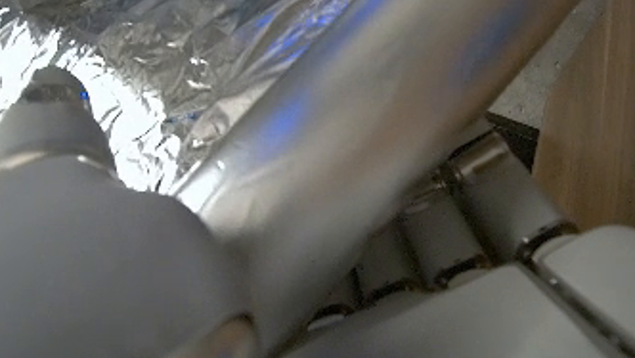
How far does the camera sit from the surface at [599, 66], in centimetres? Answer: 53.8 centimetres
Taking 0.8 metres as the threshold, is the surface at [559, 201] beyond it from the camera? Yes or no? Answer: no
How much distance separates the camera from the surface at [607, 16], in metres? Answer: 0.594 metres
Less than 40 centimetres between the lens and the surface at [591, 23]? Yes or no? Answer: no
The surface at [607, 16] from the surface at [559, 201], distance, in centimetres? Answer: 29.4 centimetres
